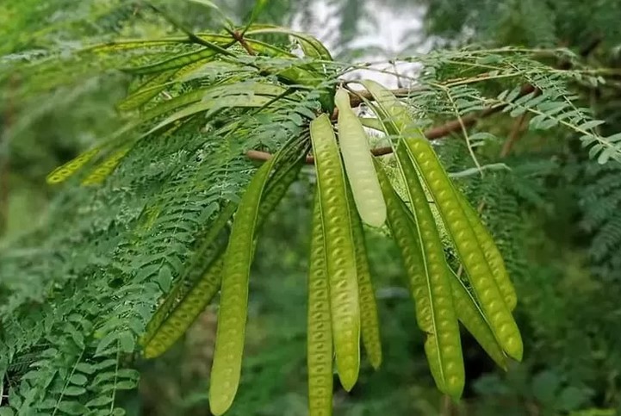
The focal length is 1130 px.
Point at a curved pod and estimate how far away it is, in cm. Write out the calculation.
Position in the image: (338, 251)
Opposite edges: (323, 114), (351, 388)
Span in pixels = sqrt((351 - 323)^2 + (388 - 114)^2) = 275 px
Actual span ≈ 14.0 cm
Depth = focal length * actual span / span in pixels = 1130 * 14.0 / 275 = 57.5 cm
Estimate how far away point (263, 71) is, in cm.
63.0
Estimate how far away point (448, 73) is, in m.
0.725
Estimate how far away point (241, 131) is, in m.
0.634
